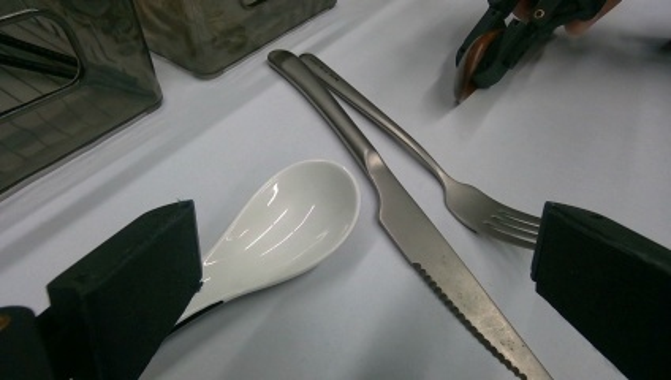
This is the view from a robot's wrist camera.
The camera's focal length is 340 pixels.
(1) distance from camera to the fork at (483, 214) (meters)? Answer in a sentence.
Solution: Measured from the camera, the fork at (483, 214) is 0.160 m away.
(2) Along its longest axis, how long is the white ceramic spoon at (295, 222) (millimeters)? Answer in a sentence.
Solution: The overall length of the white ceramic spoon at (295, 222) works out to 74 mm.
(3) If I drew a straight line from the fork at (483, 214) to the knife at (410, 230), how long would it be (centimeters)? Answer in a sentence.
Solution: Taking depth into account, the fork at (483, 214) and the knife at (410, 230) are 3.8 cm apart.
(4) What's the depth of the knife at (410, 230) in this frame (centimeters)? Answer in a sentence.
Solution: Along the camera's viewing axis, the knife at (410, 230) is 15.1 cm out.
